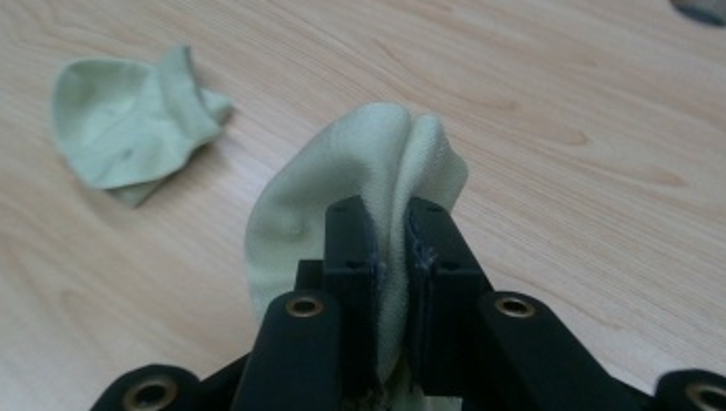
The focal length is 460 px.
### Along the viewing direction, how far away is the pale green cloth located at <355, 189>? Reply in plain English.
The pale green cloth located at <355, 189> lies at roughly 10.8 cm from the camera.

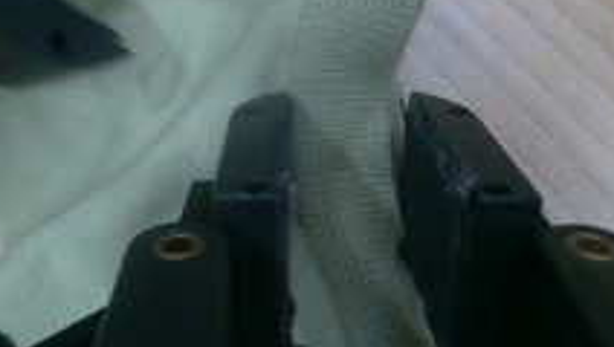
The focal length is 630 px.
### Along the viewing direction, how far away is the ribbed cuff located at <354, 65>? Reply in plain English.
The ribbed cuff located at <354, 65> lies at roughly 8.8 cm from the camera.

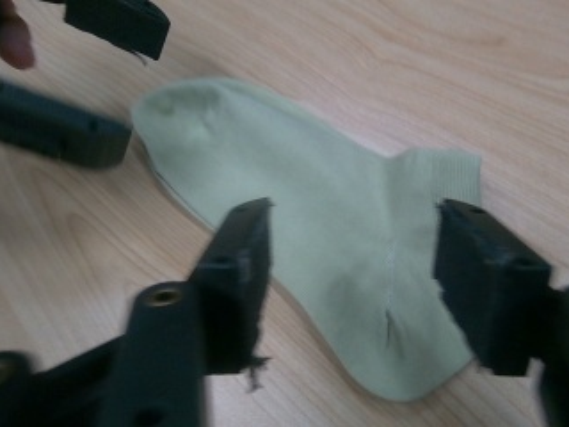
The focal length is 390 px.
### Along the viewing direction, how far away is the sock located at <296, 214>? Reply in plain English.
The sock located at <296, 214> lies at roughly 17.9 cm from the camera.

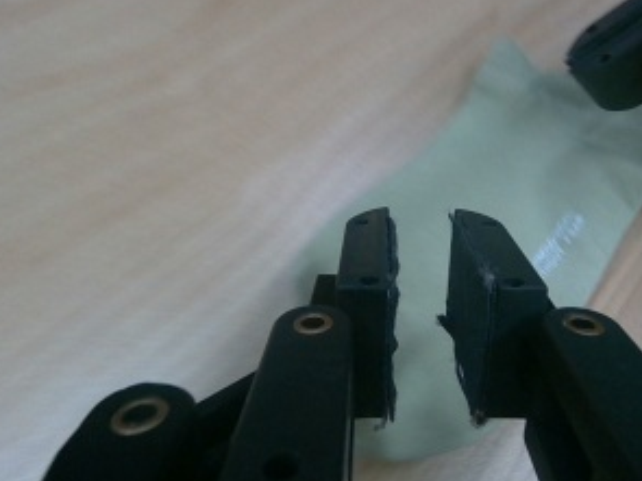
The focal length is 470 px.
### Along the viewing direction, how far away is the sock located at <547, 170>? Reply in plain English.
The sock located at <547, 170> lies at roughly 17.2 cm from the camera.

